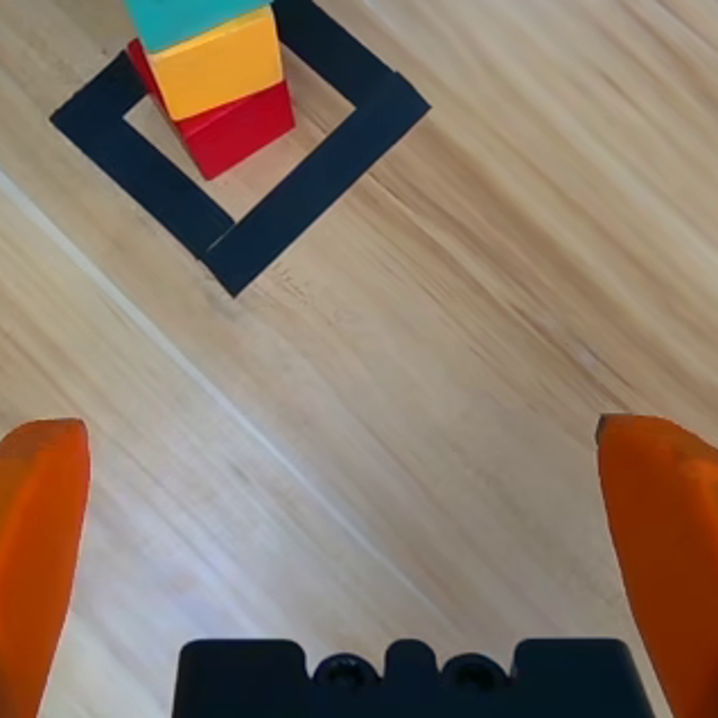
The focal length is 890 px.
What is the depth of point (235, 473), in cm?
31.6
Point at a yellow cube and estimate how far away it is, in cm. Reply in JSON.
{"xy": [231, 62], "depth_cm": 26.5}
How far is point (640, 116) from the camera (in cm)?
32.3
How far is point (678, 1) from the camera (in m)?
0.328
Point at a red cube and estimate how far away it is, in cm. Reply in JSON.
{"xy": [222, 136], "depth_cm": 30.3}
